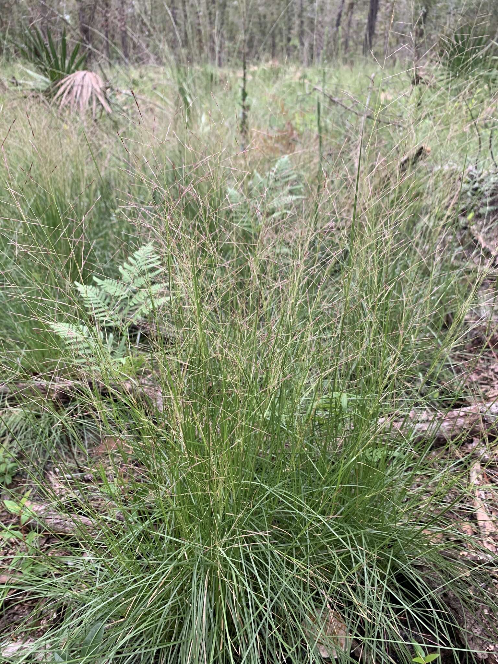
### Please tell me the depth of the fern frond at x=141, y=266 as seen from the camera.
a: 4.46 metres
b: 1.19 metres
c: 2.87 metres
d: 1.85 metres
d: 1.85 metres

